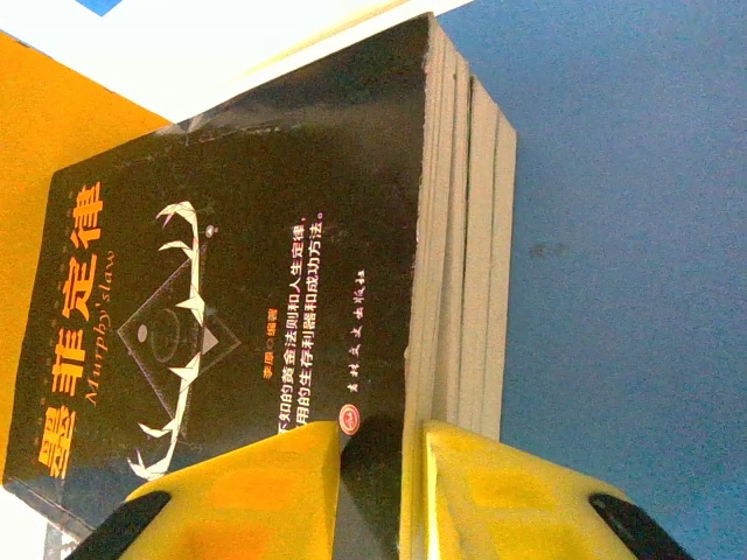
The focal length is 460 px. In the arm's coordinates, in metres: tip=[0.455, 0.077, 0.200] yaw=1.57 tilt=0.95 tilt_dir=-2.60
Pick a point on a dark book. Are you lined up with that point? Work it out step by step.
Dark book: pixel (269, 265)
Spot straight below the gripper: (377, 444)
Gap right in the image ≈ -0.030 m
Gap up in the image ≈ 0.043 m
Image right, in the arm's axes = (cos(yaw), sin(yaw)) = (cos(1.57), sin(1.57)) = (0.001, 1.000)
Image up, in the arm's axes = (-sin(yaw), cos(yaw)) = (-1.000, 0.001)
Move = gap right · image right + gap up · image up = -0.030 · (0.001, 1.000) + 0.043 · (-1.000, 0.001) = (-0.043, -0.030) m
New position = tip + move = (0.455, 0.077) + (-0.043, -0.030) = (0.412, 0.047) m
Distance to move = √((-0.043)² + (-0.030)²) = 0.052 m
Lined up (within 0.02 m)? 0.052 ≥ 0.02, so no
